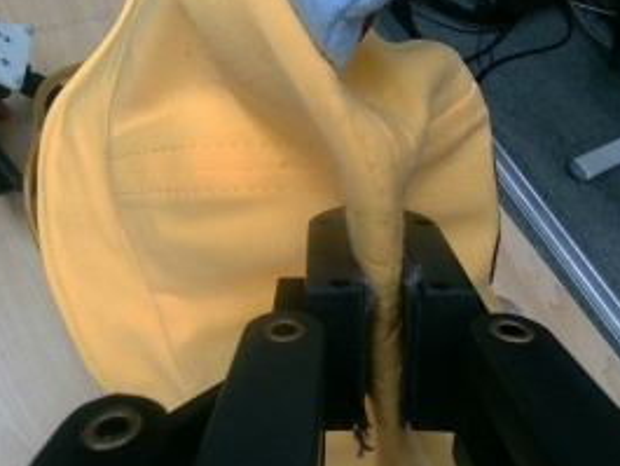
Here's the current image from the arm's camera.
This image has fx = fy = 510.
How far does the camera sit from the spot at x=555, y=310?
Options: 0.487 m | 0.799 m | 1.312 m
0.487 m
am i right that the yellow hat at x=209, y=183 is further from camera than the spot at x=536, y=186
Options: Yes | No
No
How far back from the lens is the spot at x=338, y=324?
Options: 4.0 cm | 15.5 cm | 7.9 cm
7.9 cm
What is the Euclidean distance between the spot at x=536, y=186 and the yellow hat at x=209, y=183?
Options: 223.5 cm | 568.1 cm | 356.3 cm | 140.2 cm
140.2 cm
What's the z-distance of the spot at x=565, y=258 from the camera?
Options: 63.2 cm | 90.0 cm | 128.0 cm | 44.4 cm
128.0 cm
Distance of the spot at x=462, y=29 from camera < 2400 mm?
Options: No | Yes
Yes
